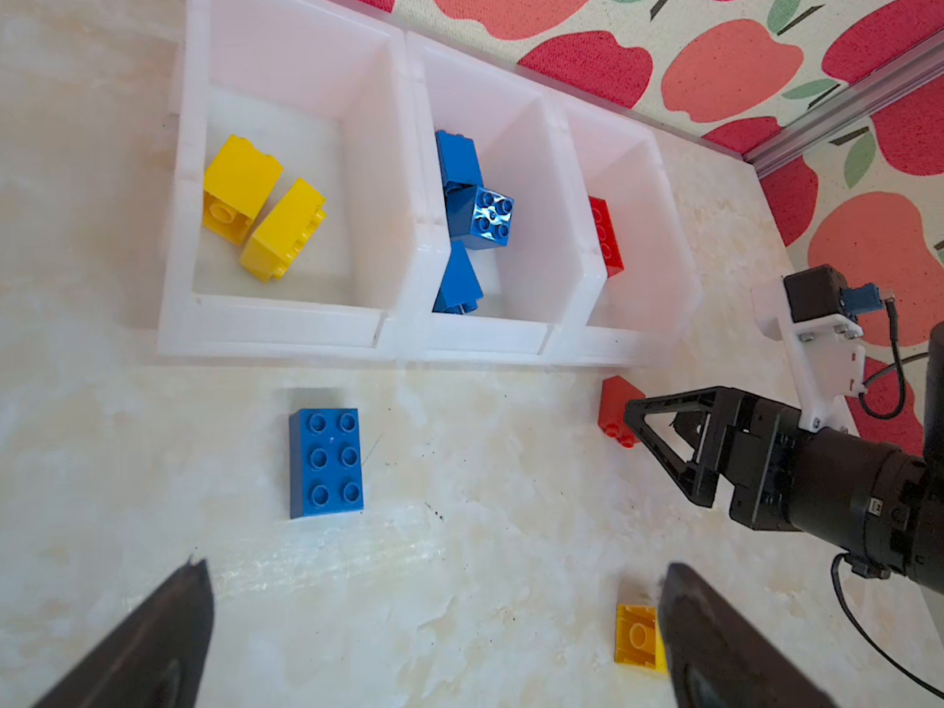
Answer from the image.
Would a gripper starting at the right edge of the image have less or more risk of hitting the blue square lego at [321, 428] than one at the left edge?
Less
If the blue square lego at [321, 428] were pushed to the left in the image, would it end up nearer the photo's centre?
No
